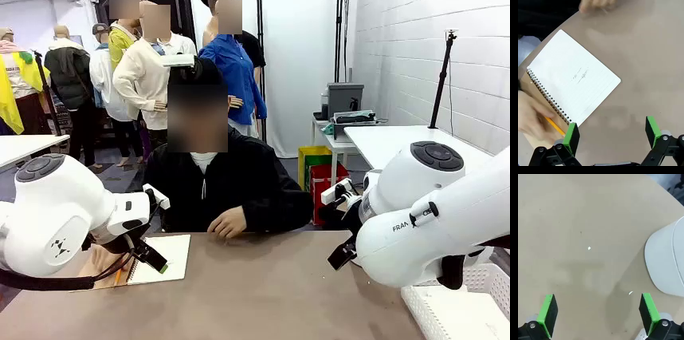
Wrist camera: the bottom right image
[request] Report the depth value at the surface at (581, 256). In inches, please. No need to be exact.
[reply] I'd estimate 10 in.
[request] Need depth of the surface at (572, 199) from the camera. In inches, please. No need to be exact.
[reply] I'd estimate 10 in.
[request] Between the surface at (643, 258) and the surface at (663, 337), what's closest to the camera?
[reply] The surface at (663, 337) is closer.
[request] How far does the surface at (592, 218) lie from the point of view of this shot (inches)? No need to be exact.
[reply] Roughly 10 in.
[request] between the surface at (660, 257) and the surface at (586, 209) which is further from camera
[reply] The surface at (586, 209).
[request] how far away is the surface at (581, 256) from the surface at (643, 258)
In inches, please. No need to be exact.
[reply] It's about 4 in.
